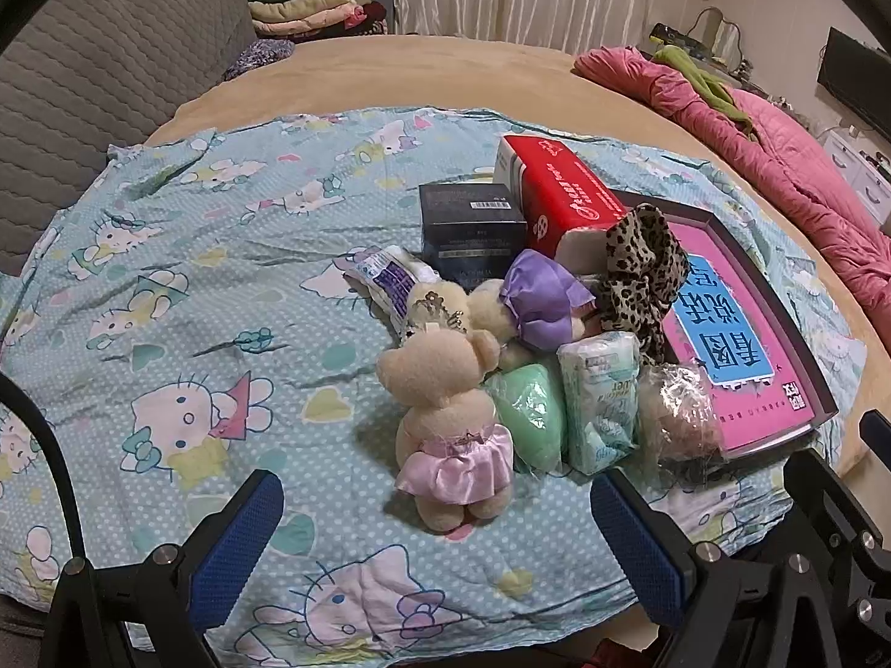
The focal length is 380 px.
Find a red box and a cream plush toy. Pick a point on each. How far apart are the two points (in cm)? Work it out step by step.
Red box: pixel (567, 206), depth ≈ 22.7 cm
Cream plush toy: pixel (451, 449), depth ≈ 17.3 cm
Difference across the image ≈ 16.6 cm
Depth difference = 22.7 - 17.3 = 5.4 cm
Total distance = √(difference across the image² + depth difference²) = √(16.6² + 5.4²) = 17.5 cm
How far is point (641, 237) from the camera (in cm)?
20.3
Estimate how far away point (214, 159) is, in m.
0.42
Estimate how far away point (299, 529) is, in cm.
17.7
